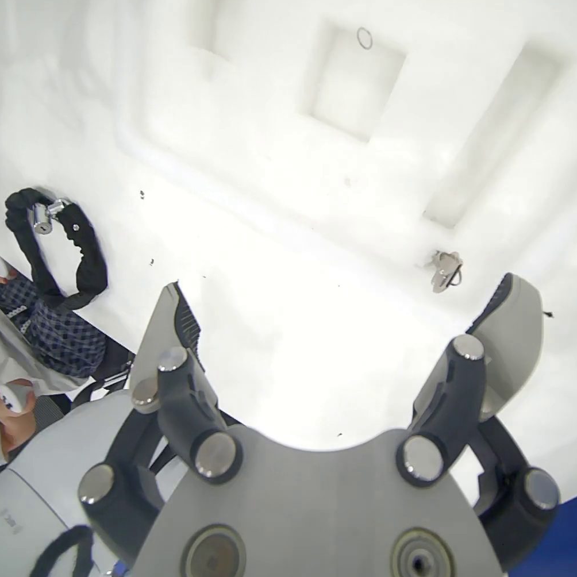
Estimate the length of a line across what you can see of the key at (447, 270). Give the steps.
Physical size ≈ 2.1 cm
Edges: (445, 251), (449, 287)
Apparent size = sqrt((449 - 445)^2 + (287 - 251)^2) = 36 px
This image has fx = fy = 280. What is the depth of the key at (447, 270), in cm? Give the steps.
Depth = focal length * physical size / apparent size = 280 * 2.1 / 36 = 16.3 cm
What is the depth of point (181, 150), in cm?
19.5
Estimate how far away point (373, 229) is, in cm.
17.1
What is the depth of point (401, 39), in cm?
12.4
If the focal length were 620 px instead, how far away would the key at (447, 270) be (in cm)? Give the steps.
Depth = focal length * physical size / apparent size = 620 * 2.1 / 36 = 36.2 cm
